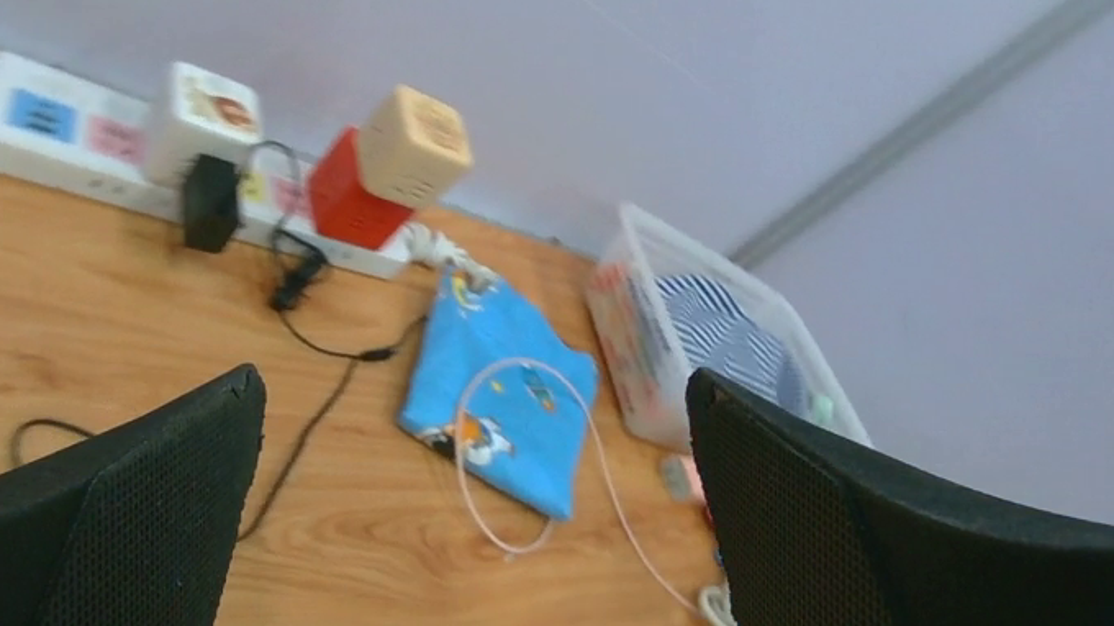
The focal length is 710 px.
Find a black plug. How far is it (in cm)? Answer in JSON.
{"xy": [213, 179], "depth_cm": 42.3}
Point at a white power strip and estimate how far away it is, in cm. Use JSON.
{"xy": [54, 127], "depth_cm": 42.0}
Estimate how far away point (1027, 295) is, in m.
0.76
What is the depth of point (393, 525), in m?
0.44
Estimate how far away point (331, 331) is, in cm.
51.1
